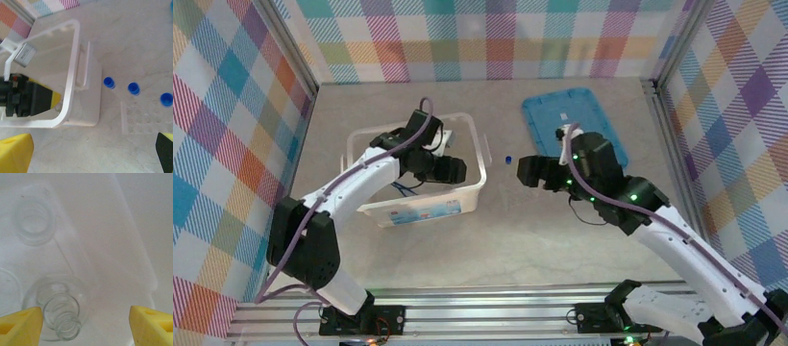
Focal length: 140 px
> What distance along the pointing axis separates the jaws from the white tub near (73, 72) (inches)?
6.9 inches
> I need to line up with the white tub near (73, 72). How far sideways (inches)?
left: 1.5 inches
